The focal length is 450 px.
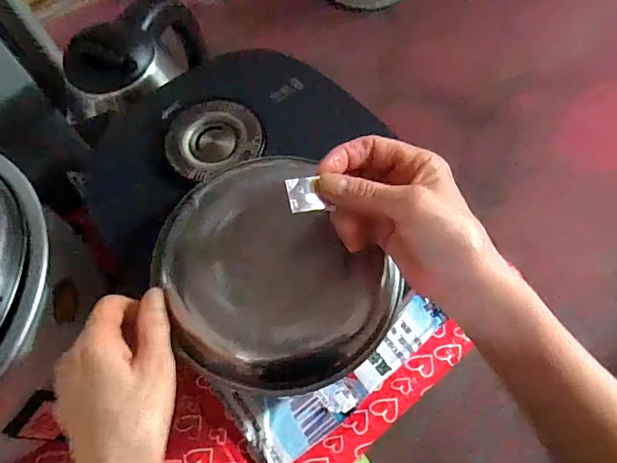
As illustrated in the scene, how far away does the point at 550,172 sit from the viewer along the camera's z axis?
1420 mm

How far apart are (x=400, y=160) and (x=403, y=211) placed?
47mm

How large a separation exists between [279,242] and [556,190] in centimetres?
136.0

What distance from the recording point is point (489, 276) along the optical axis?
26.2 centimetres

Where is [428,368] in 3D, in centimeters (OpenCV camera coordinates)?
(14.7, 16.8, 55.8)

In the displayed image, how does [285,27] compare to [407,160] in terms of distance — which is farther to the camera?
[285,27]

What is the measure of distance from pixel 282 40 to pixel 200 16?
12.20 inches

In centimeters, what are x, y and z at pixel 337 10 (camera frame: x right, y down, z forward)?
(10.7, -82.4, 169.6)

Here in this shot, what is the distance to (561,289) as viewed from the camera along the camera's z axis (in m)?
1.498

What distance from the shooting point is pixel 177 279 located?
32.0 centimetres

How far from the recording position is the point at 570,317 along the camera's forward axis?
4.917 feet

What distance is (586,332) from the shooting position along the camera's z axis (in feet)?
4.836

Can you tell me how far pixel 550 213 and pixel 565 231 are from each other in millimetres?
71

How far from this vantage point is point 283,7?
1695mm

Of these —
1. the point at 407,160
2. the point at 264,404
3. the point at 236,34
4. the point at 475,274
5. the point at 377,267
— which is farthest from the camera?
the point at 236,34

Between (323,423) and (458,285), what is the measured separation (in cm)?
32.8

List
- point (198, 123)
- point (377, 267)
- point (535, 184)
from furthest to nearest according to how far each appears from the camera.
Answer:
point (535, 184), point (198, 123), point (377, 267)

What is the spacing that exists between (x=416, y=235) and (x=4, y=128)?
0.580 metres

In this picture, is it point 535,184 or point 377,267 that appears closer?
point 377,267

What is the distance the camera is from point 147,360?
278 mm

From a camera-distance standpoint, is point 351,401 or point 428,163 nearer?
point 428,163

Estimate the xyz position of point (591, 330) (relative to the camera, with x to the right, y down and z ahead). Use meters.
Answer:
(0.911, 0.317, 1.462)

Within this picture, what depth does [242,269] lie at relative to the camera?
31.3cm
